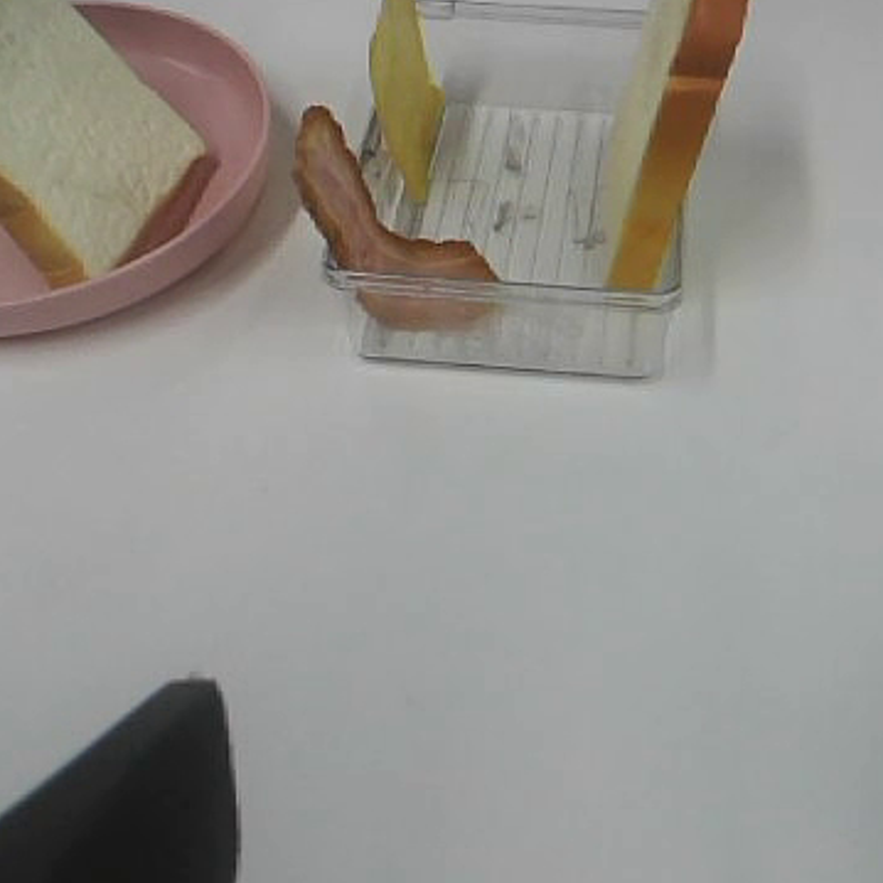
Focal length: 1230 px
the bread slice at [3, 92] sideways distance from gripper - left by 20.2 centimetres
the bread slice at [3, 92] distance along gripper axis - 38.3 centimetres
EE vertical move in image to aim at the bread slice at [3, 92] - up
